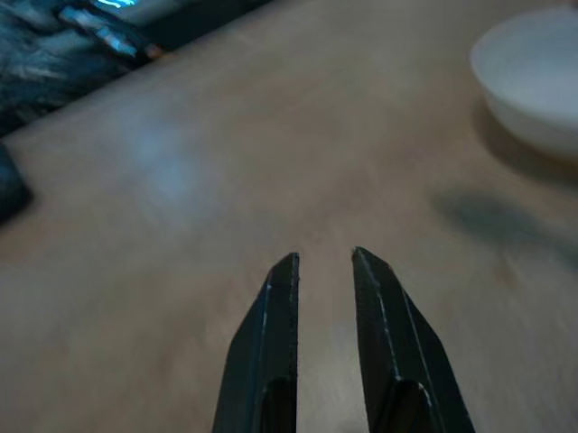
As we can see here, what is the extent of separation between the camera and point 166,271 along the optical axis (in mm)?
274

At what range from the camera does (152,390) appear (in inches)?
8.62

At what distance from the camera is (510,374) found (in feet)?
0.596

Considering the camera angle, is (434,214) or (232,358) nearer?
(232,358)

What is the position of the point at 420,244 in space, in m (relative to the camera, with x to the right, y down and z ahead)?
(0.084, 0.020, 0.245)

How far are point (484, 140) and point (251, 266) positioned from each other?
20.9 centimetres

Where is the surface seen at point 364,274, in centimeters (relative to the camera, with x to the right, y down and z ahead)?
(1.8, 1.5, 9.3)

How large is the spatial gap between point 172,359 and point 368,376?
0.185 m

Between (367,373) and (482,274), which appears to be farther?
(482,274)

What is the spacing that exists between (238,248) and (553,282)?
20.0 centimetres

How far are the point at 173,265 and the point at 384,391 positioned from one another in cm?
23.4

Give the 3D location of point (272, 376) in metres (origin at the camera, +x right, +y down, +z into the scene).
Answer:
(-0.004, 0.028, 0.064)

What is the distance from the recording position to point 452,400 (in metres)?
0.062

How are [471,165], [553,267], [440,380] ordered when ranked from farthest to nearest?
1. [471,165]
2. [553,267]
3. [440,380]

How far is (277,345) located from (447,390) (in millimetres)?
31

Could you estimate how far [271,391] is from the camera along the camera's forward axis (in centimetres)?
6.3

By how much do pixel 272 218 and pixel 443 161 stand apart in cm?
14.1

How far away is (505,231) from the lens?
0.788ft

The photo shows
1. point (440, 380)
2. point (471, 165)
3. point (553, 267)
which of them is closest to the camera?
point (440, 380)

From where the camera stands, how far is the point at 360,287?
0.309ft

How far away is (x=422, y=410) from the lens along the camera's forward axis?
0.204 ft

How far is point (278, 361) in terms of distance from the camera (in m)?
0.067

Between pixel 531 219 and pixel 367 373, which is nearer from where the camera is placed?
pixel 367 373
